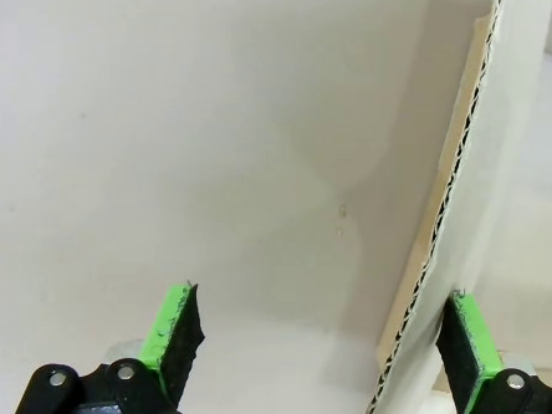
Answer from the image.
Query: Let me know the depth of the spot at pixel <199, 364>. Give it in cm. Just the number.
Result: 33.5
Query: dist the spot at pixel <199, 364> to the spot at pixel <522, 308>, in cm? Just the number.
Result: 25.7
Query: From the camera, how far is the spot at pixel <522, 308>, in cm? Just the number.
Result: 31.2
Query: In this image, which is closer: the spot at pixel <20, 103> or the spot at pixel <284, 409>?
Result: spot at pixel <20, 103>
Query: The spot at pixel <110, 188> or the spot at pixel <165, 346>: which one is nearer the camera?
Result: spot at pixel <165, 346>
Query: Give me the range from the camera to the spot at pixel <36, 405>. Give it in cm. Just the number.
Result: 8.2
